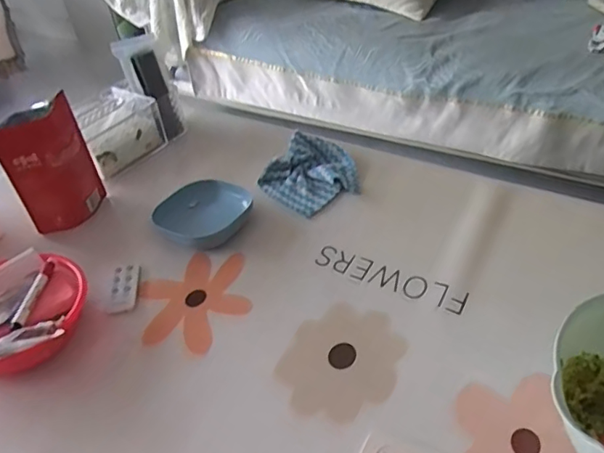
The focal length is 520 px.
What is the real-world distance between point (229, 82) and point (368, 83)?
0.48 m

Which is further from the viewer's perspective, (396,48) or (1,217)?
(396,48)

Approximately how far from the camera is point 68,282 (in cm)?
70.3

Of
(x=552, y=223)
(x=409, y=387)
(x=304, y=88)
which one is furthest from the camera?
(x=304, y=88)

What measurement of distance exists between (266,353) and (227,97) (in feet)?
4.03

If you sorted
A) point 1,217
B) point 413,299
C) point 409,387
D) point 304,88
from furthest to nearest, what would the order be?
point 304,88 > point 1,217 > point 413,299 > point 409,387

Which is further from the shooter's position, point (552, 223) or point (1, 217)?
point (1, 217)

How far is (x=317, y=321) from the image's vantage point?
657 mm

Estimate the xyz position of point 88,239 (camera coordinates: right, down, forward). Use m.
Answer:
(-0.353, 0.021, 0.895)

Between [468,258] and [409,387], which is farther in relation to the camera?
[468,258]

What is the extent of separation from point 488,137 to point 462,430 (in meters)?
0.99

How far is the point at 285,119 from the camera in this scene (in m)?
1.70

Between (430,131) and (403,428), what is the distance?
3.397 ft

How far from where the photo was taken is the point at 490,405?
0.55 meters

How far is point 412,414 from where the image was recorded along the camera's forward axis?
0.55m

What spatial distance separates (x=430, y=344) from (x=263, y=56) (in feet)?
3.80

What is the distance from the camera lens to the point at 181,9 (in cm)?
155.2

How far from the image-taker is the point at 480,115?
4.346 feet

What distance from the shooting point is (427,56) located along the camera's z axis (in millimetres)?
1300

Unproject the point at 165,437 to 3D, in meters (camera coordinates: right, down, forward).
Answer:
(-0.148, 0.230, 0.581)

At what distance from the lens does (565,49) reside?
1.23 meters

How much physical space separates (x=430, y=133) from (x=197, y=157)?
0.69m

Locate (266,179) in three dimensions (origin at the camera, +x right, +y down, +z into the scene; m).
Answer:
(-0.059, -0.077, 0.871)
